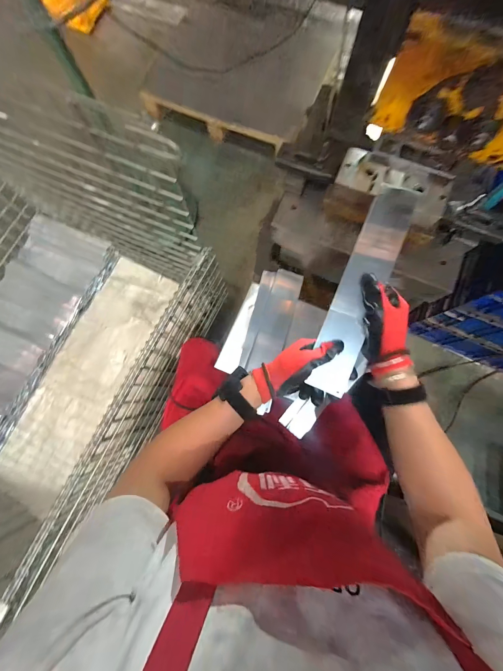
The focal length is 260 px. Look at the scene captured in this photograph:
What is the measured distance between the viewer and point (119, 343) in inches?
40.61

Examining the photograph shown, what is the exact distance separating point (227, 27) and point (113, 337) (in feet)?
5.170

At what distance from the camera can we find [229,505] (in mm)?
255

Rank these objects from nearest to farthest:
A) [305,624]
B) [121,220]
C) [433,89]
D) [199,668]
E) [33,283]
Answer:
[199,668], [305,624], [433,89], [121,220], [33,283]

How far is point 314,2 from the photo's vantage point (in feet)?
3.757

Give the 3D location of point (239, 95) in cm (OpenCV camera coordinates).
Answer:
(-5.4, -111.5, 122.8)

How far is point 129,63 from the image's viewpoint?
56.29 inches

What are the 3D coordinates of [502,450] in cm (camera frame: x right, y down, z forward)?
(100.9, 46.4, 106.6)

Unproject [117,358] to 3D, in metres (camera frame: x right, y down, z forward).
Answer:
(-0.516, 0.089, 1.019)

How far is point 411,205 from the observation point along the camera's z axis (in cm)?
39.2

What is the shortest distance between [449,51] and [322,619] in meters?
0.480

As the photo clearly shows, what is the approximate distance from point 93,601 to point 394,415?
0.366 meters

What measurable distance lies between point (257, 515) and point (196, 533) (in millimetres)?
57

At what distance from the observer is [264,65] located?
1150mm

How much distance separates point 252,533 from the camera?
0.759 feet

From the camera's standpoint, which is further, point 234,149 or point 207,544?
point 234,149

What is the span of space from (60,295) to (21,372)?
1.241 feet

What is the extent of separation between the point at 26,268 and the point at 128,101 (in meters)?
1.189

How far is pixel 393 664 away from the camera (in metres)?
0.172

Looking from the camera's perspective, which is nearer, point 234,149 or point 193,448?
point 193,448

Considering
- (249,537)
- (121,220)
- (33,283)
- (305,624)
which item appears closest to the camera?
(305,624)

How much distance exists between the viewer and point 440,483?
314 mm

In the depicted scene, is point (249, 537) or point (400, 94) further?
point (400, 94)
